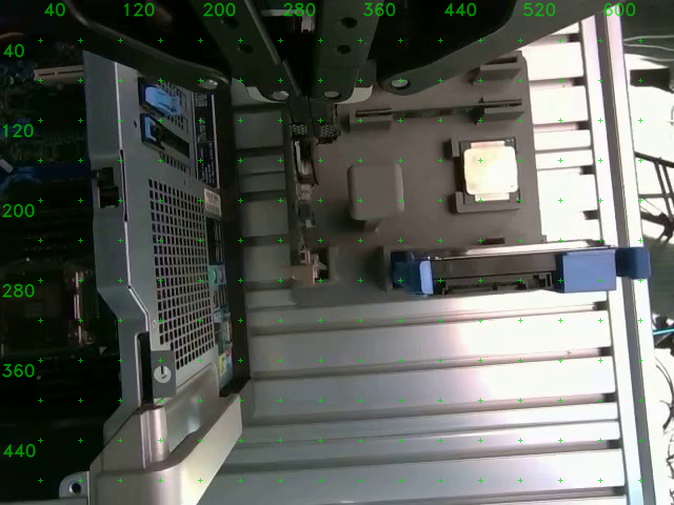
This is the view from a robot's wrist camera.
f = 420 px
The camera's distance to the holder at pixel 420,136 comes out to 361 millimetres.
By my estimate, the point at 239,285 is 350 millimetres from the camera.
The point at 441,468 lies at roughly 358 millimetres from the camera.
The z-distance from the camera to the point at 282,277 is 367 millimetres.
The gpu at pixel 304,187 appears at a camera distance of 297 millimetres.
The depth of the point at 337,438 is 360 millimetres.
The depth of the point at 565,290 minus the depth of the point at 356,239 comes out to -157 millimetres.
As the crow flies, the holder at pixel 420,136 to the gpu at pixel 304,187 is 127 millimetres.
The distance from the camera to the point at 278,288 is 369 millimetres.
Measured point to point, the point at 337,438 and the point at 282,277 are 149 millimetres apart.
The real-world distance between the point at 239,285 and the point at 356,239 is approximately 107 millimetres.
